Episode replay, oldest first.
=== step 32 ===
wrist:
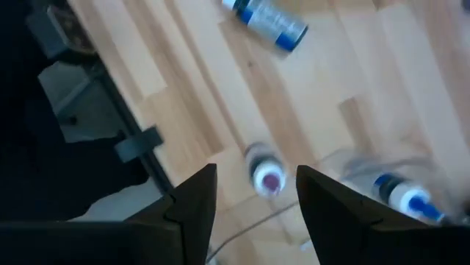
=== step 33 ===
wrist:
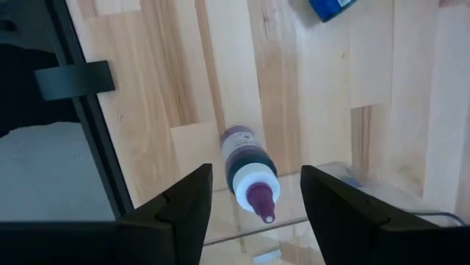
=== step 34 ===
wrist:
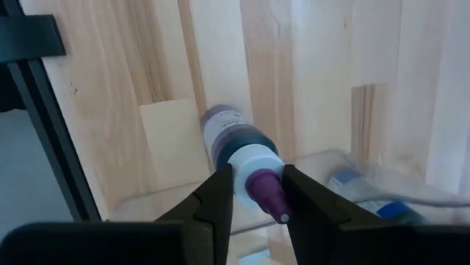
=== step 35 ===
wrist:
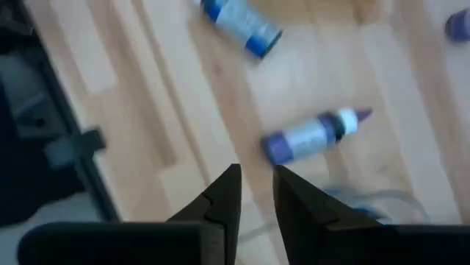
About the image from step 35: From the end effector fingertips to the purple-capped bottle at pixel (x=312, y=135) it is 5.4 inches.
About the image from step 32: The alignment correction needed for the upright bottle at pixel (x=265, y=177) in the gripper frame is 0.6 inches right and 2.2 inches down.
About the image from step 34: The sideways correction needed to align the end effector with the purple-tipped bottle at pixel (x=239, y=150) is 0.3 inches left.
